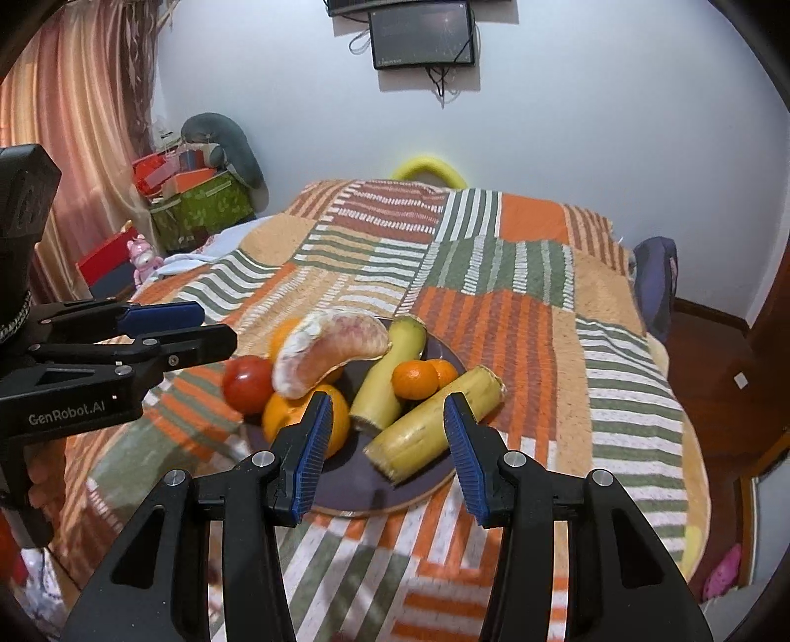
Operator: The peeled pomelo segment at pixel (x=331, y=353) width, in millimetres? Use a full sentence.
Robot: A grasp on the peeled pomelo segment at pixel (x=331, y=353) requires a jaw opening of about 45 mm.
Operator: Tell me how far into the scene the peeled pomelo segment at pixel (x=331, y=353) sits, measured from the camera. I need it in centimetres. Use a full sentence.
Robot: The estimated depth of the peeled pomelo segment at pixel (x=331, y=353) from the camera is 22.1 cm.
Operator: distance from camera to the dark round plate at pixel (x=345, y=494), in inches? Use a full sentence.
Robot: The camera is separated from the dark round plate at pixel (x=345, y=494) by 7.6 in.
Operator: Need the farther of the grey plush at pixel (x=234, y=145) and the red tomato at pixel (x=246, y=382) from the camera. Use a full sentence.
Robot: Measured from the camera, the farther of the grey plush at pixel (x=234, y=145) and the red tomato at pixel (x=246, y=382) is the grey plush.
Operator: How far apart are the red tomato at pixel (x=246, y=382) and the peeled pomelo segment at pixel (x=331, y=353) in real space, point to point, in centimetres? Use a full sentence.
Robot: The actual distance between the red tomato at pixel (x=246, y=382) and the peeled pomelo segment at pixel (x=331, y=353) is close to 7.0 cm.
